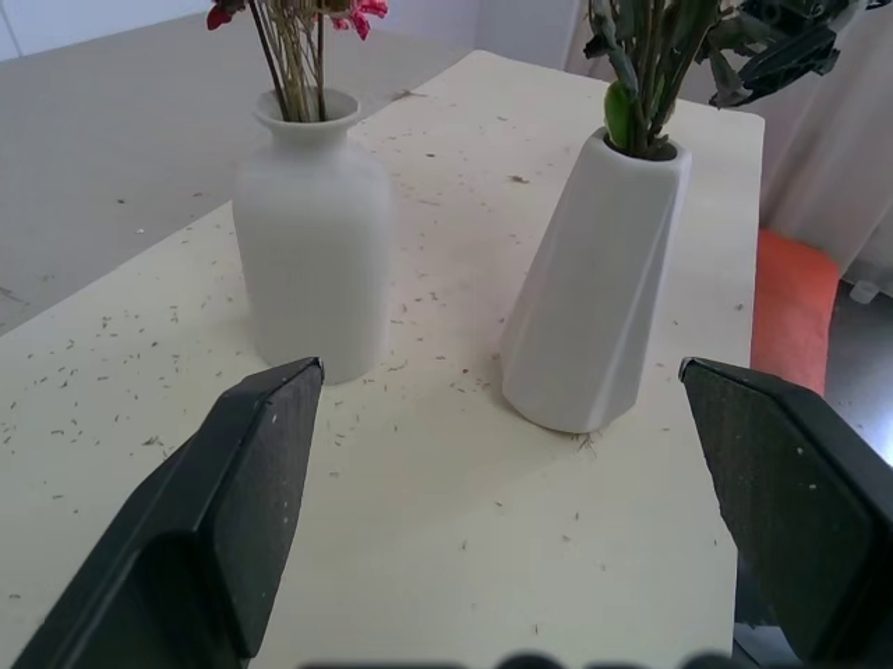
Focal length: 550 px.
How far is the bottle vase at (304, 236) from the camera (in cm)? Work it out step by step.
Actual span: about 7.0 cm
Edges: (236, 236), (391, 236)
Span in pixels = 391 - 236 = 155 px
Depth = focal length * actual span / span in pixels = 550 * 7.0 / 155 = 24.8 cm
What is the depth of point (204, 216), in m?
0.408
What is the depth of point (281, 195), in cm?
22.7
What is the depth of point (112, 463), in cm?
25.2
